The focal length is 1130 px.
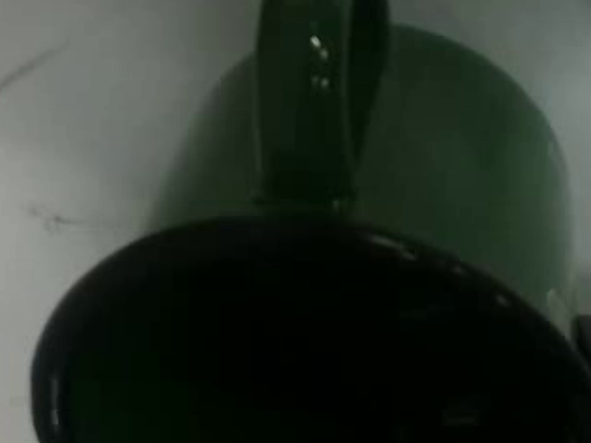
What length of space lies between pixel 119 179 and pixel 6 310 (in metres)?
0.06

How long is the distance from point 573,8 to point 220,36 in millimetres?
78

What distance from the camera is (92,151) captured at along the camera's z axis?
0.28 metres

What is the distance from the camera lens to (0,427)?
1.104 feet

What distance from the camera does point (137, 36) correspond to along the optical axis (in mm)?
260

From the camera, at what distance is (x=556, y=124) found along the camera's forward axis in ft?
0.80

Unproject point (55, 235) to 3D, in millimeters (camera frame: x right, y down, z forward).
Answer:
(-61, 3, 297)

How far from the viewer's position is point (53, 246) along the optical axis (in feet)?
0.98

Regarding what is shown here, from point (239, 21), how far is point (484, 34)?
0.179 feet

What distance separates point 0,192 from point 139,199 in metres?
0.04

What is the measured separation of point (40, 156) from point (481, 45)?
0.11 metres

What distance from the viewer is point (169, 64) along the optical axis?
26.1cm

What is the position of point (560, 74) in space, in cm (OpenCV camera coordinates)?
(5.6, -3.1, 23.7)

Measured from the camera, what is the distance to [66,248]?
0.30 metres

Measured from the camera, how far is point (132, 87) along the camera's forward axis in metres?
0.27

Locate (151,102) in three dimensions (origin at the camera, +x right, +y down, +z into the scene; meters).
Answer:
(-0.034, -0.028, 0.268)

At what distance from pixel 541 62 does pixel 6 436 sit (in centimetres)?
19.3

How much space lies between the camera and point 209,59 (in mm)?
257
